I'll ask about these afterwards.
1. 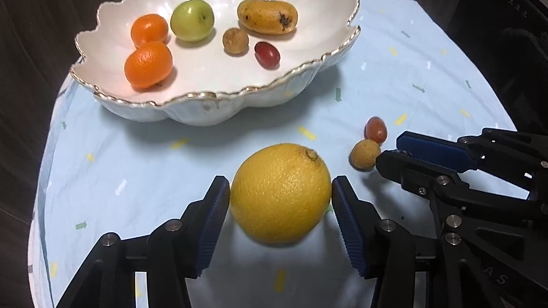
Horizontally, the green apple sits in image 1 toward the left.
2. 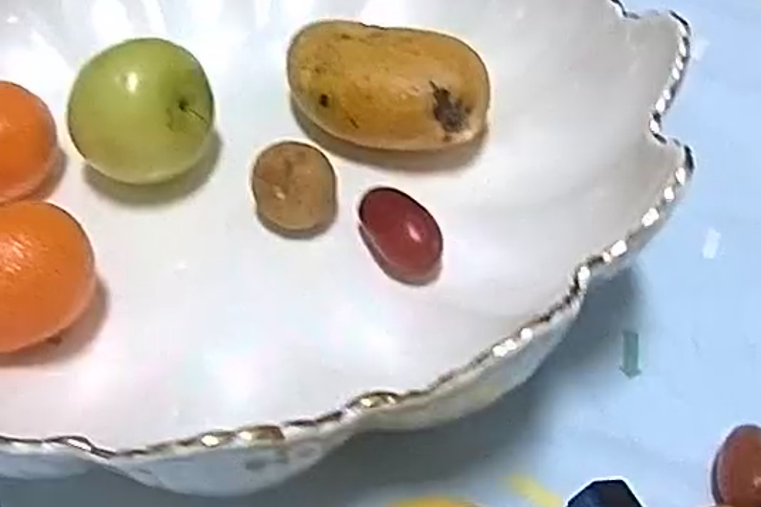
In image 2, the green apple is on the left.
